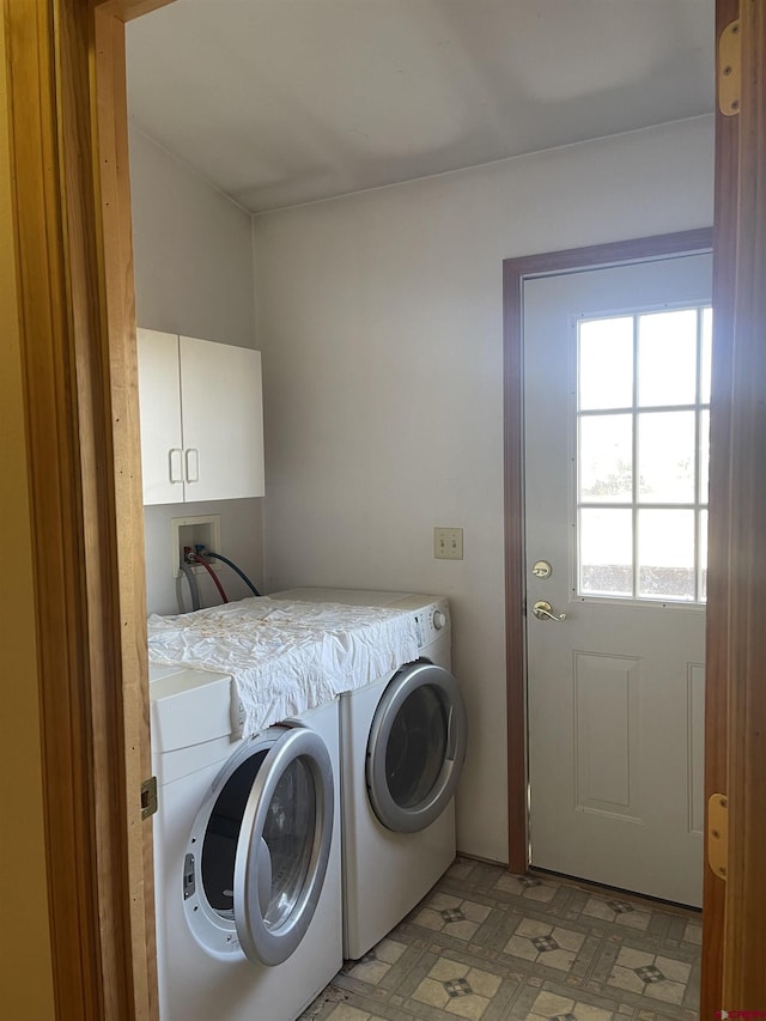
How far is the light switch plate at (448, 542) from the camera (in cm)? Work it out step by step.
Edge pixels: (448, 527), (448, 560)
Physical size ≈ 11.6 cm
Size in the image = 560 - 527 = 33 px
Focal length ≈ 720 px
Depth = focal length · physical size / size in the image = 720 · 11.6 / 33 = 253.1 cm
